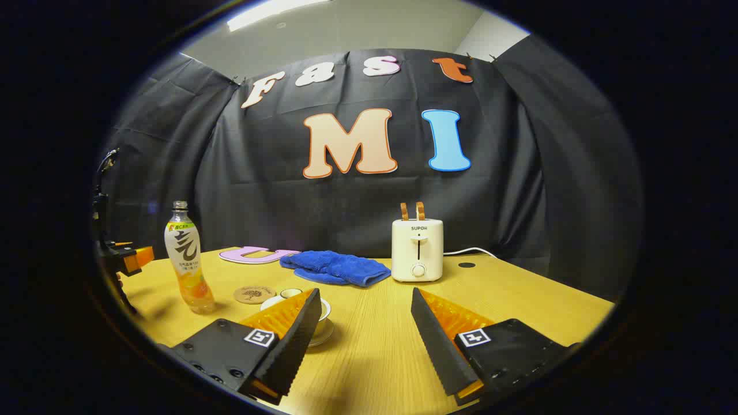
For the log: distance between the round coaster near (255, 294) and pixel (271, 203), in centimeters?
Roughly 59.0 cm in a straight line.
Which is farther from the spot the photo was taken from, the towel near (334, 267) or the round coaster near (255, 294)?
The farther one is the towel.
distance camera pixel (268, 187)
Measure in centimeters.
Maybe 78.5 cm.
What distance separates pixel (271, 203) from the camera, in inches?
Roughly 31.1 in from the viewpoint.
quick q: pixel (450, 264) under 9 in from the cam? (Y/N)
N
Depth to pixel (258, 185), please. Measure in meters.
I'd estimate 0.797 m.
